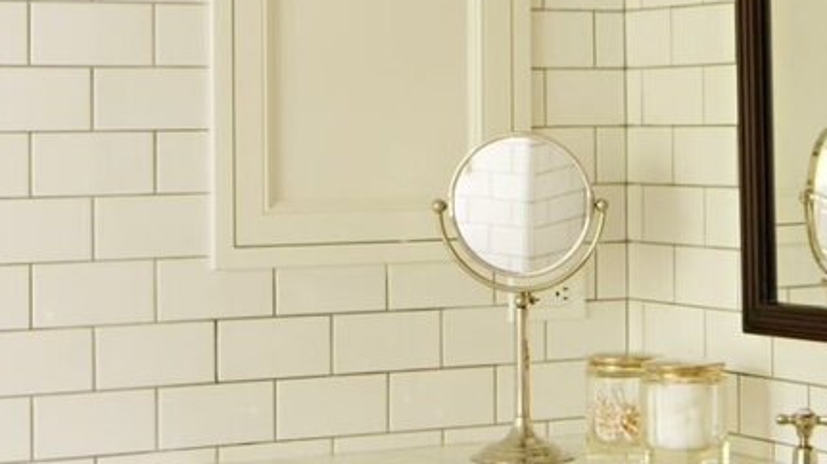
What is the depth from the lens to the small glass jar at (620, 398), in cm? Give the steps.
Edges: (616, 353), (616, 457)
Real size across the view ≈ 14.6 cm
Size in the image = 457 - 353 = 104 px
Focal length ≈ 2180 px
Distance = focal length * real size / size in the image = 2180 * 14.6 / 104 = 306.0 cm
